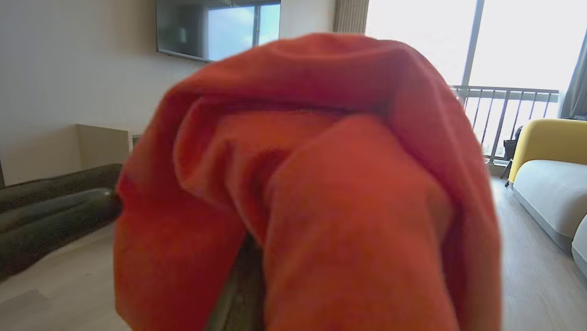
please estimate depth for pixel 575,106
2.820 meters.
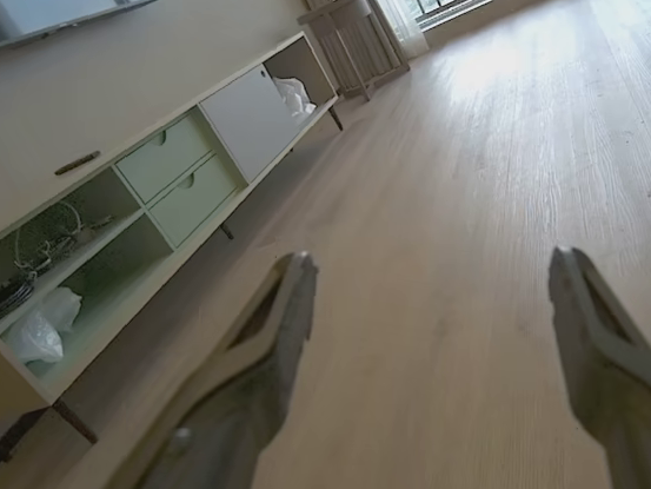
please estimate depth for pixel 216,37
2.734 meters.
